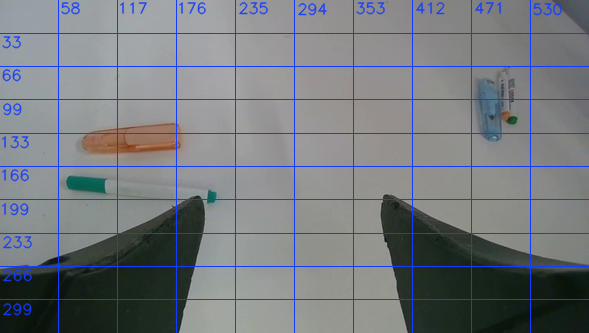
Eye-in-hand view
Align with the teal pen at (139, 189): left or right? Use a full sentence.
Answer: With respect to the fingers, the teal pen at (139, 189) is located on the left.
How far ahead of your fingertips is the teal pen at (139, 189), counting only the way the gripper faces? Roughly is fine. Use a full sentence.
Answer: Ignoring sideways offset, the teal pen at (139, 189) is ahead of the fingertips along the approach axis by 3 inches.
